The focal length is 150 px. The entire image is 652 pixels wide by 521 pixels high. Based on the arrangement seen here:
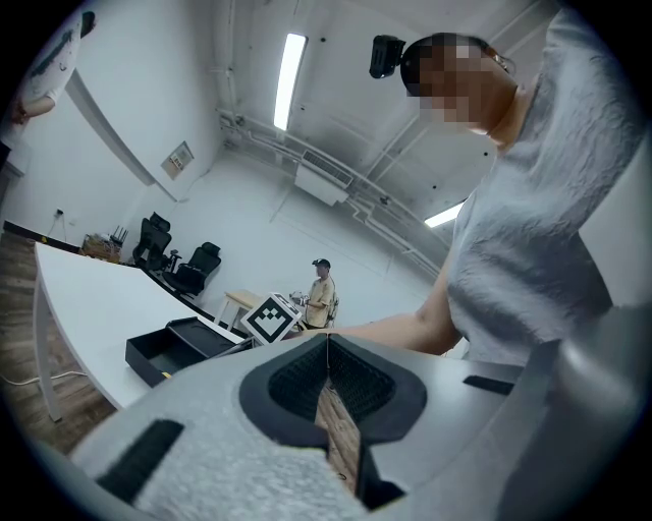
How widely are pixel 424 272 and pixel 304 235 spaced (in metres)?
3.145

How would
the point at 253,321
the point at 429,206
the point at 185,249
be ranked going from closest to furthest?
the point at 253,321, the point at 185,249, the point at 429,206

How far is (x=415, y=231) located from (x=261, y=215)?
3.355 m

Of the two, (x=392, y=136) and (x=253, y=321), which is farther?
(x=392, y=136)

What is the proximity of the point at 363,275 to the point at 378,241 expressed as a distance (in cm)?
84.7

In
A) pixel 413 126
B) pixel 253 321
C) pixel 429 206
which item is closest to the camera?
pixel 253 321

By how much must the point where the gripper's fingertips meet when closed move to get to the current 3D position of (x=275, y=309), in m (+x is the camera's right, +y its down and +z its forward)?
(-0.085, 0.027, 0.113)

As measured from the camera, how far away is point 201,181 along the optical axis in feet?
7.753

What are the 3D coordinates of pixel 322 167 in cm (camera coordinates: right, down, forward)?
(-4.9, -143.6, 223.8)

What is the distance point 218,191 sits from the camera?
2465mm

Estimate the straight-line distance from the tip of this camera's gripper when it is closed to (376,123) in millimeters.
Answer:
2615

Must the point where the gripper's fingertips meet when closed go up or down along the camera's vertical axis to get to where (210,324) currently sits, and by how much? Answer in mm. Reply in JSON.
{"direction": "down", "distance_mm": 265}

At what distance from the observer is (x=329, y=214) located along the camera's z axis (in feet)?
10.028

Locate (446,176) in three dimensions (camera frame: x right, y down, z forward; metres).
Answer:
(2.019, -1.358, 2.000)

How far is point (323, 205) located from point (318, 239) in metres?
0.748

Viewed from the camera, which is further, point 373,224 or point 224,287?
point 373,224

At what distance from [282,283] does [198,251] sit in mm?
1533

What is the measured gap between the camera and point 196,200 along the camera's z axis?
230.5cm

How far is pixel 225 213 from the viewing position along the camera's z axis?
8.119ft

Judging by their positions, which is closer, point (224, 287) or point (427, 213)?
point (224, 287)

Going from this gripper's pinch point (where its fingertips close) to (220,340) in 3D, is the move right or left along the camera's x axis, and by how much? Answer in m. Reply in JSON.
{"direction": "left", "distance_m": 0.321}

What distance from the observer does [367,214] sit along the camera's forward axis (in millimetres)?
2721

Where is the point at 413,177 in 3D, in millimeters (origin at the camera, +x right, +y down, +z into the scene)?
(1561, -1435, 2353)

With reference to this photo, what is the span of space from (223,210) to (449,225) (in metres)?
4.691

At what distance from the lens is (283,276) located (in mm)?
2652

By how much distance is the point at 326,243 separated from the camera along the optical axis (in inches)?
116.25

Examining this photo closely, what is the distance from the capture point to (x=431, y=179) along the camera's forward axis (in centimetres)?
220.5
